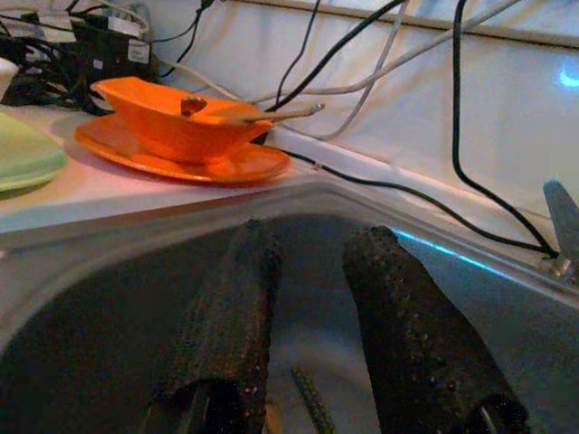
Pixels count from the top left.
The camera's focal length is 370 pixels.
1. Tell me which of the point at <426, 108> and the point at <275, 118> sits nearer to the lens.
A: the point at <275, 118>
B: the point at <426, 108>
A
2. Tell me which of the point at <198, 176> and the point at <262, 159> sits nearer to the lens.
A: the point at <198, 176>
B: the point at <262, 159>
A
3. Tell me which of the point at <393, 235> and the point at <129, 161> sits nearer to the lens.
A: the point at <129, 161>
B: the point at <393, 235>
B
